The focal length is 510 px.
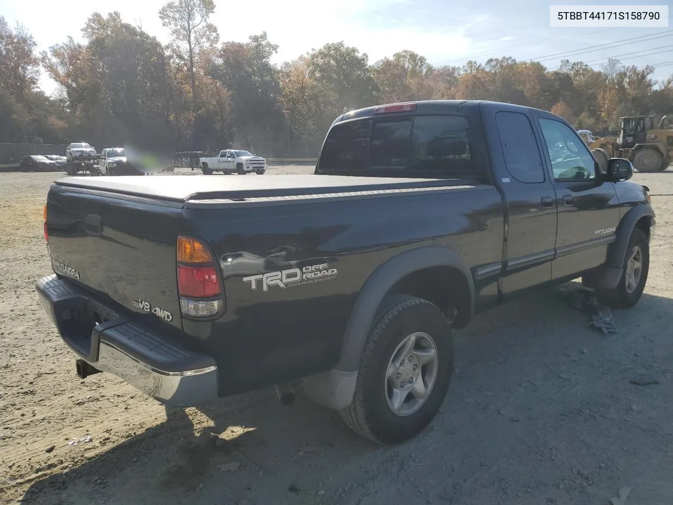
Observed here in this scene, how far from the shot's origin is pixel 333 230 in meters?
2.53

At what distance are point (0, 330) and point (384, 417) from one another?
385cm

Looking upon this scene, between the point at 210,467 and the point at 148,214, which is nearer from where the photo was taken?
the point at 148,214

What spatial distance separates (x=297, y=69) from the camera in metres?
58.0

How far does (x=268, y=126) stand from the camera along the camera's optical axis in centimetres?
5500

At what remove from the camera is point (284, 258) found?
2.33 metres

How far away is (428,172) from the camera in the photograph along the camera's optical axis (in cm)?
404

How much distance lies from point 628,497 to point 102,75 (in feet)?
193

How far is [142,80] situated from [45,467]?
5579 cm

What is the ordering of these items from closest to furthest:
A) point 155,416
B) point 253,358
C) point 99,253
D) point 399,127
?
1. point 253,358
2. point 99,253
3. point 155,416
4. point 399,127

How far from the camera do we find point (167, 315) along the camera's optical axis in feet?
7.75

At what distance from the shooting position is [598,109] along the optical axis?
59.1m

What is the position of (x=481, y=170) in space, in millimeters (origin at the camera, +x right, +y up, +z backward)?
(1036, 588, -3682)

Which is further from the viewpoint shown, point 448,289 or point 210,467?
point 448,289

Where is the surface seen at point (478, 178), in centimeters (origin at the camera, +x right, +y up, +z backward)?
(102, 53, -369)

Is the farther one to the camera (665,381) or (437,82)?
(437,82)

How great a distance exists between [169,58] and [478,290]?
56852mm

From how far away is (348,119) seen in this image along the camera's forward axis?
4.70 meters

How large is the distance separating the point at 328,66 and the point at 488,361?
54117 mm

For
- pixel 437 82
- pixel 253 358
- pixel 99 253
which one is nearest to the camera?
pixel 253 358

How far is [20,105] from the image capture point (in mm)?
50688

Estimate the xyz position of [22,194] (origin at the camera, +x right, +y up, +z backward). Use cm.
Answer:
(-1131, 209, -1856)

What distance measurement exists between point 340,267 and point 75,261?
167 cm
